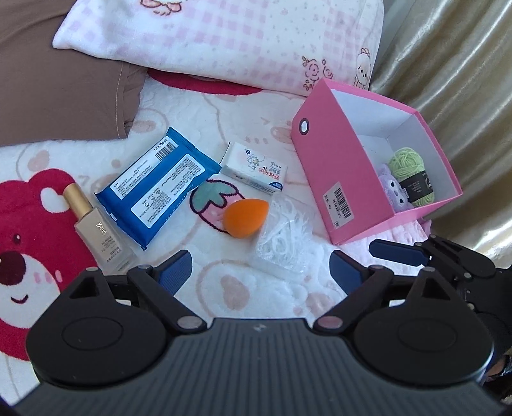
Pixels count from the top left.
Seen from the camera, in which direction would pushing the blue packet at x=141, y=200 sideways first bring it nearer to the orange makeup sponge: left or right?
right

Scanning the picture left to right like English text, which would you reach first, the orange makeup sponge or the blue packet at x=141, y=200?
the blue packet

